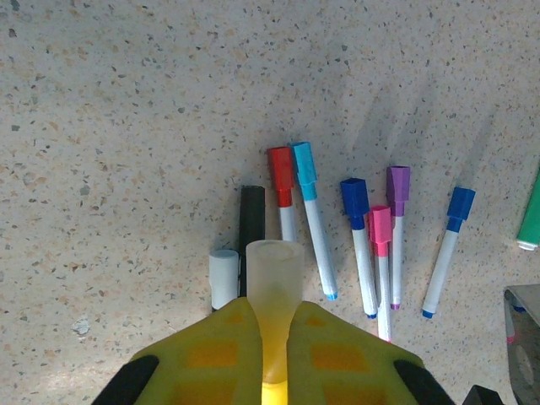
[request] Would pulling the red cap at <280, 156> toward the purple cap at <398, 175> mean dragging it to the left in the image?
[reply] No.
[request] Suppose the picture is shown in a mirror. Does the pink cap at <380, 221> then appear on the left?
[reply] Yes.
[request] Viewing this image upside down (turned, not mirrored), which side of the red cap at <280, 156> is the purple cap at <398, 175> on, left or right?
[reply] Left.
